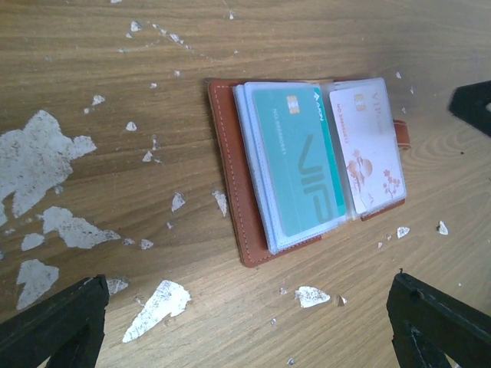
Input: aim check on the wallet, tolerance 2 centimeters
Reply YES or NO.
Output: NO
Input: aim check on the teal credit card, tolerance 5 centimeters
Reply YES or NO.
Output: YES
Input: How far in the gripper's pointing direction does the wallet lie beyond the fingertips, in cm? Tell me briefly.
Output: Close to 6.5 centimeters.
Input: Tell me whether the jaws would still fall short of the teal credit card once pushed 20 centimeters along their axis. Reply YES or NO.
Output: NO
